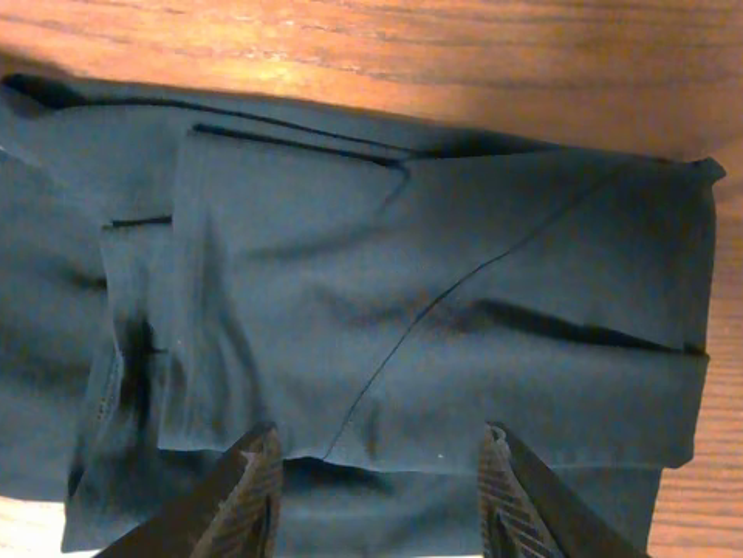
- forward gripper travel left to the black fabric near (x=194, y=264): 4 in
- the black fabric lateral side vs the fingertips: left
